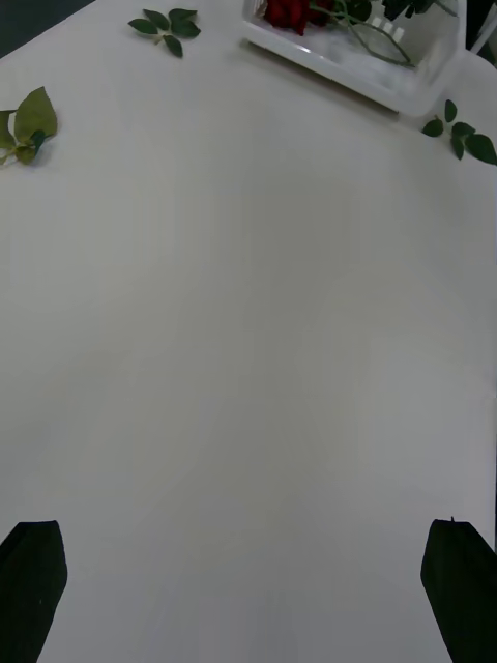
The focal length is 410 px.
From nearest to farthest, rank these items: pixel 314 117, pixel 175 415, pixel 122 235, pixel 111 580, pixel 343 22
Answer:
pixel 111 580, pixel 175 415, pixel 122 235, pixel 314 117, pixel 343 22

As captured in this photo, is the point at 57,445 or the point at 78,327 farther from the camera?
the point at 78,327

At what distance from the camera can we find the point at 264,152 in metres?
0.565

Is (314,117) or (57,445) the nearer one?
(57,445)

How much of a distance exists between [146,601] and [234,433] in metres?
0.142

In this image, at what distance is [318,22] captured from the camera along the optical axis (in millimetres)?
762

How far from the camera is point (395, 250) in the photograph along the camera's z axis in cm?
53.8

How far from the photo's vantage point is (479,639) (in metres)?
0.080

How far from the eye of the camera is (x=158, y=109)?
55.0 centimetres

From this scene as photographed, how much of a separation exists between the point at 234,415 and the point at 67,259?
0.744 feet

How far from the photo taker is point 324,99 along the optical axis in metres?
0.673

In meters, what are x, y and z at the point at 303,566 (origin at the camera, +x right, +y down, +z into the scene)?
(0.047, 0.190, 0.327)

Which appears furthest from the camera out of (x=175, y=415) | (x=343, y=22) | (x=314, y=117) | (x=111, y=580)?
(x=343, y=22)

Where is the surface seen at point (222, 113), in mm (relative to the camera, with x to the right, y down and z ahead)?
(-35, -315, 582)

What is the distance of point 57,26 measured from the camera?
578 millimetres

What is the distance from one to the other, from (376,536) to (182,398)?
0.686 feet

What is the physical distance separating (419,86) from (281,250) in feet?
1.611

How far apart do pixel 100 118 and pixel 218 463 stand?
0.448 meters

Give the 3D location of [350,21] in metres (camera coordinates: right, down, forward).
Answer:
(0.207, -0.617, 0.796)

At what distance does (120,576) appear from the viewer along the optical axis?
11.51 inches

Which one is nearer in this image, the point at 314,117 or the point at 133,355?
the point at 133,355

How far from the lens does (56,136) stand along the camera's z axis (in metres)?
0.479

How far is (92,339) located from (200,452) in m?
0.142
